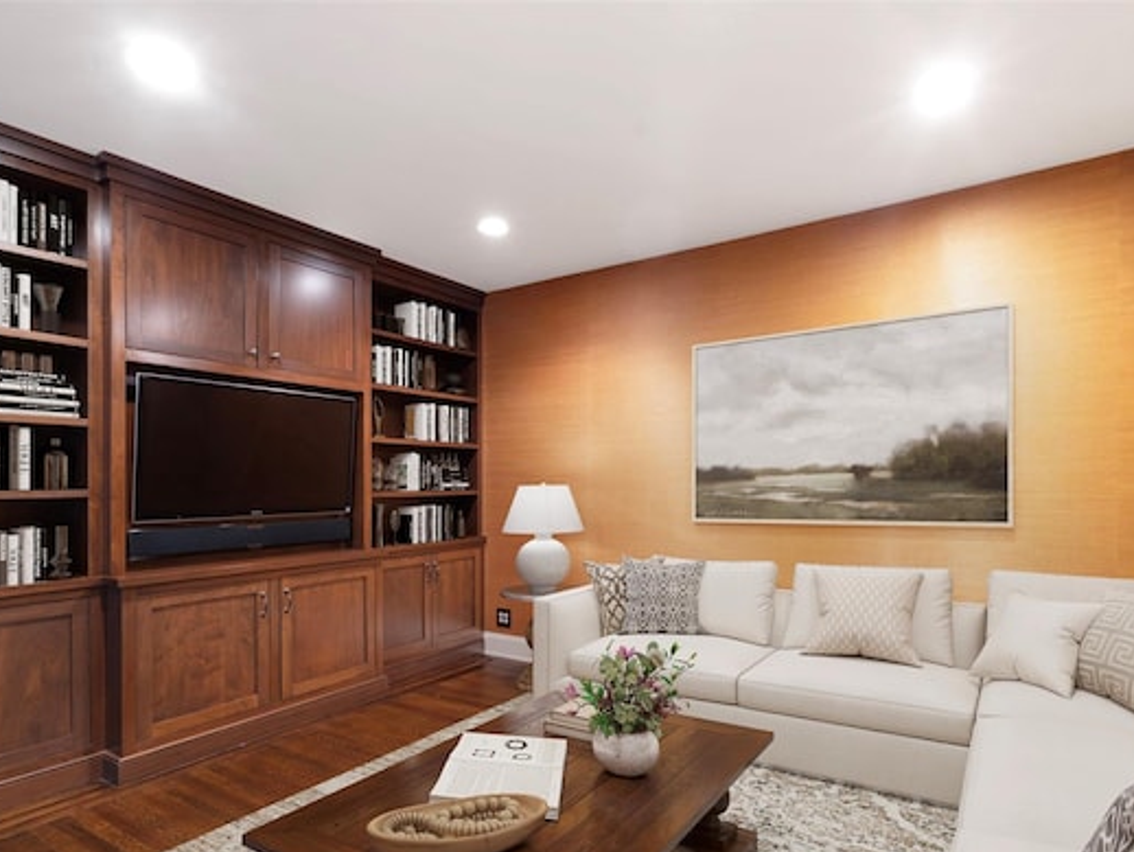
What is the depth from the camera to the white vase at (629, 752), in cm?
186.0
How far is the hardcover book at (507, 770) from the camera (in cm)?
188.6
